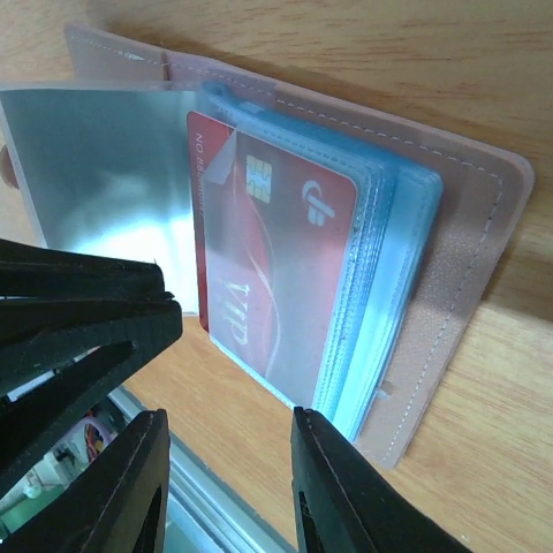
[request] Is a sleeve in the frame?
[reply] Yes
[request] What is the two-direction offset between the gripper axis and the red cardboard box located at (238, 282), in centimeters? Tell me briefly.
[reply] No red cardboard box in view, so I can't say.
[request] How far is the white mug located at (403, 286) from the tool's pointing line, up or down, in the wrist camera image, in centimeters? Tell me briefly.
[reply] I'd need a view that shows the white mug, and this one doesn't.
